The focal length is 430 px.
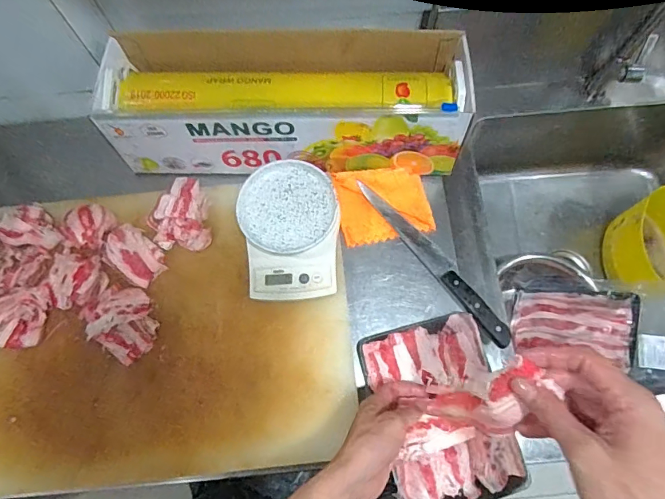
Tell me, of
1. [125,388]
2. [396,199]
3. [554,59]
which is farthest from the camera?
[554,59]

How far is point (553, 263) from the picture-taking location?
2.746 ft

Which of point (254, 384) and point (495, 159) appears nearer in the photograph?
point (254, 384)

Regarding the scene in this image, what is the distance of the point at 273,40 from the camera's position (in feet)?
2.010

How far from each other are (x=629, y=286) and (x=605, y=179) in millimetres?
310

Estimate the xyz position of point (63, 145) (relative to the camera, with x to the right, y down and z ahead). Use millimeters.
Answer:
(-455, -175, 734)

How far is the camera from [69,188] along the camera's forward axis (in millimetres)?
785

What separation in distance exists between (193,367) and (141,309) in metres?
0.106

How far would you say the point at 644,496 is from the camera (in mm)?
257

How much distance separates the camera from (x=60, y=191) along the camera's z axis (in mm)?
784

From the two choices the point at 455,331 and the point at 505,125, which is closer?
the point at 455,331

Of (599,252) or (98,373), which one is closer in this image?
(98,373)

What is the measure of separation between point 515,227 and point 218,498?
81.5 cm

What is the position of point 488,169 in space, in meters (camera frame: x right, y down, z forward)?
(0.373, -0.193, 1.041)

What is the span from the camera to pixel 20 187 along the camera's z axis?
29.76 inches

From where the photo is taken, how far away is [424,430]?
1.661ft

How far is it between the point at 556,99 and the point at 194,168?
0.673 meters

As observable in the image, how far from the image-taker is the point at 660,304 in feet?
2.505

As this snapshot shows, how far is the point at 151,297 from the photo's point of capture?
1.957 ft

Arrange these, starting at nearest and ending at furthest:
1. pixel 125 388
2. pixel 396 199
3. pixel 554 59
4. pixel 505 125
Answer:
pixel 125 388, pixel 396 199, pixel 554 59, pixel 505 125

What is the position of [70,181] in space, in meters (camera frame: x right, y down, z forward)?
(-0.471, -0.122, 0.782)

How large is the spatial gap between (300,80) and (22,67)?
1.345 ft

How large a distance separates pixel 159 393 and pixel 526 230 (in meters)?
0.812
